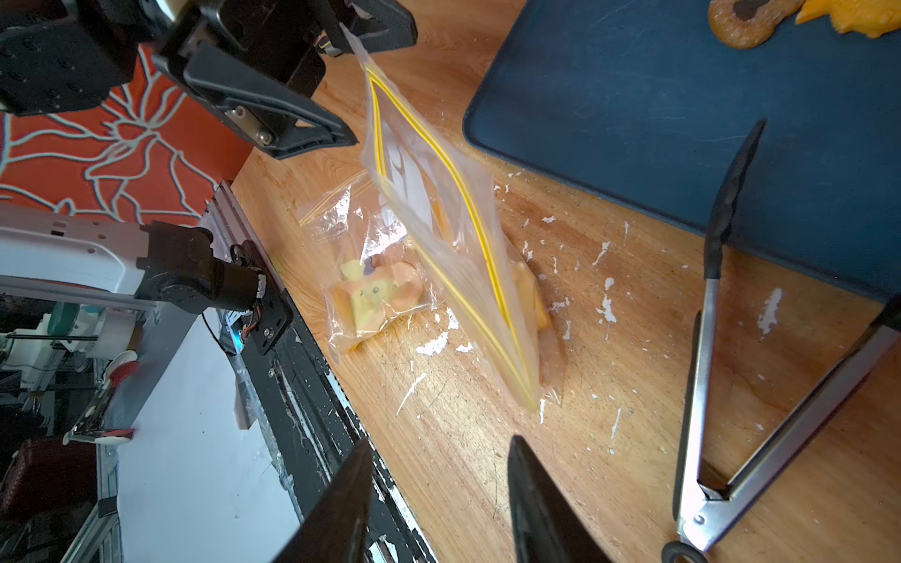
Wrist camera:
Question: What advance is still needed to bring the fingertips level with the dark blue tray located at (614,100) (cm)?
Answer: 24.7 centimeters

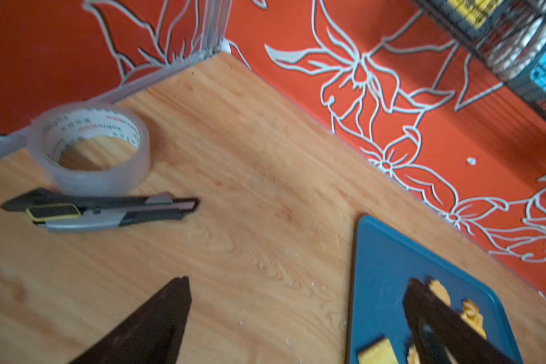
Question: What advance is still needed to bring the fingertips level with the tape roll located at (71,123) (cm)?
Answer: 16.4 centimeters

